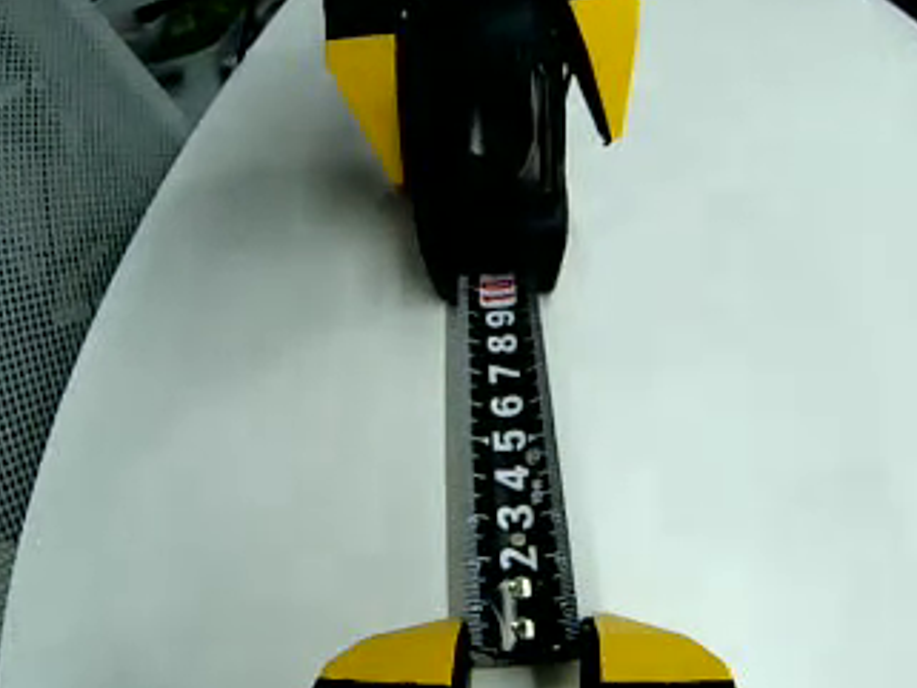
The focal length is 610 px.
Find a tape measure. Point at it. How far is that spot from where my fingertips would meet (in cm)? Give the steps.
Where the fingertips would meet: at (543, 596), depth ≈ 12.5 cm
Tape measure: at (515, 586), depth ≈ 12.1 cm
Forward = object depth − fingertip depth = 12.1 − 12.5 = -0.4 cm
Right of the fingertips ≈ -0.6 cm
Down from the fingertips ≈ -0.5 cm
Straight-line distance = √(forward² + right² + down²) = √((-0.4)² + (-0.6)² + (-0.5)²) = 0.9 cm
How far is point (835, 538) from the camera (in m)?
0.14
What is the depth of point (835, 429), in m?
0.16
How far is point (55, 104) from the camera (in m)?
0.21
